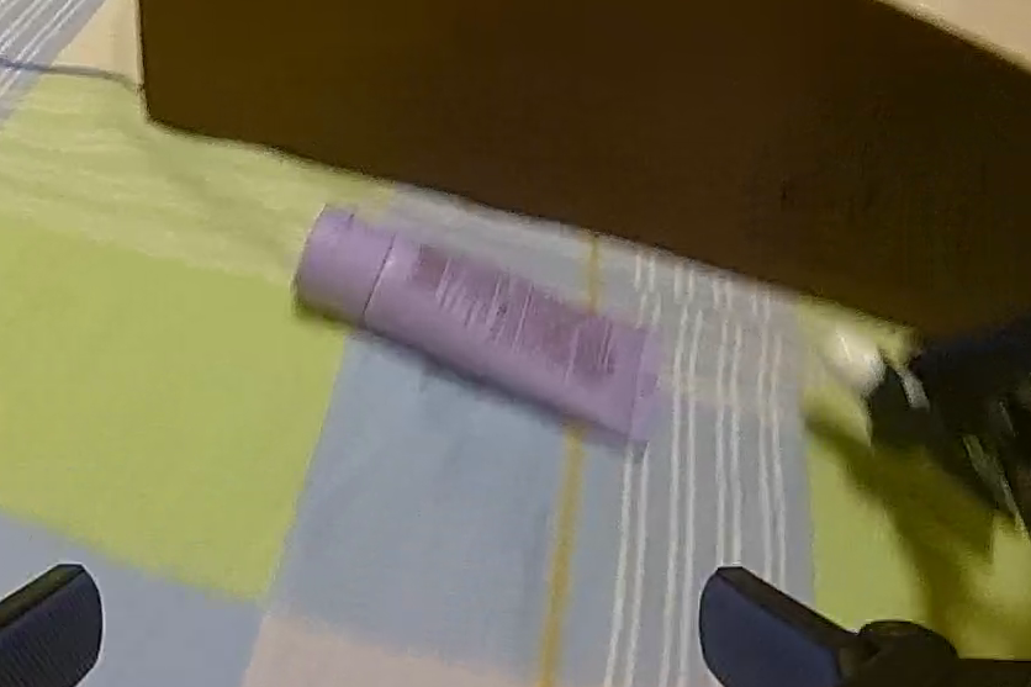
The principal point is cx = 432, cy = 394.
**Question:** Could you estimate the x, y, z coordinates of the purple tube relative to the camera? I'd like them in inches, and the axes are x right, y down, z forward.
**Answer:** (0.7, -0.4, 10.0)

